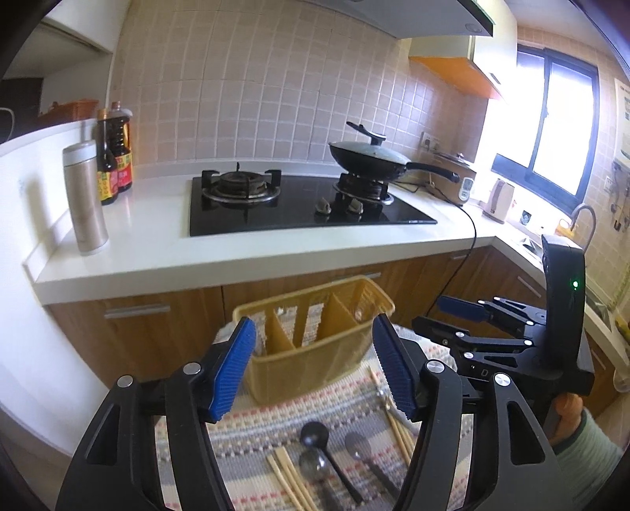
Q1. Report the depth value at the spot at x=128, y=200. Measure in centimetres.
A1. 49.8

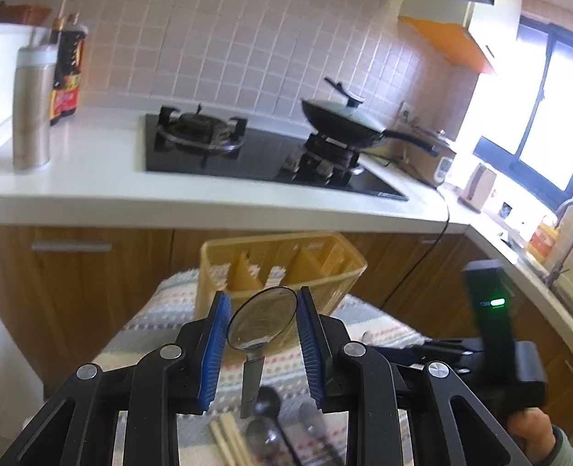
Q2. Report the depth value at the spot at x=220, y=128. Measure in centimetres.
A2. 62.9

